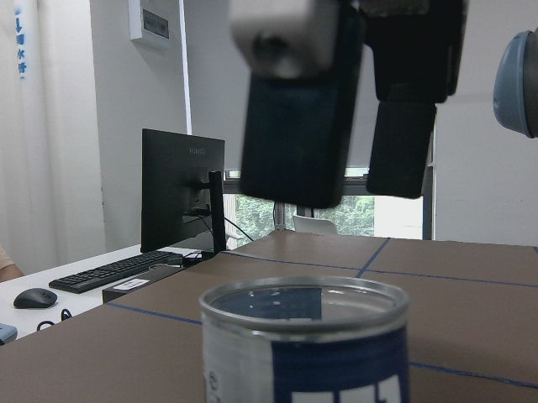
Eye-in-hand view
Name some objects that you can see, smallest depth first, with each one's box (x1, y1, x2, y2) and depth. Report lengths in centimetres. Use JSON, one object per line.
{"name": "black computer mouse", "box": [13, 288, 57, 309], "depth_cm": 99.5}
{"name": "black keyboard", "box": [49, 250, 180, 294], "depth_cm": 114.1}
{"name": "black computer monitor", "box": [140, 128, 225, 254], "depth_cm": 114.4}
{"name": "white electrical box", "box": [129, 0, 171, 48], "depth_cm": 243.2}

